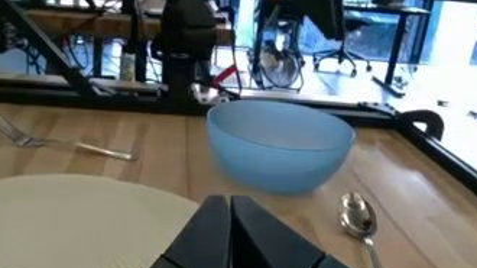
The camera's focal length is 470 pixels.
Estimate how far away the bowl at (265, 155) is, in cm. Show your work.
True size ≈ 14.8 cm
Opposite edges: (208, 137), (345, 157)
Apparent size = sqrt((345 - 208)^2 + (157 - 137)^2) = 138 px
Depth = focal length * true size / apparent size = 470 * 14.8 / 138 = 50.4 cm
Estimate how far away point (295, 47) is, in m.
4.180
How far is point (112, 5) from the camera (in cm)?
192.3
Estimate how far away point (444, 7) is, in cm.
436.7
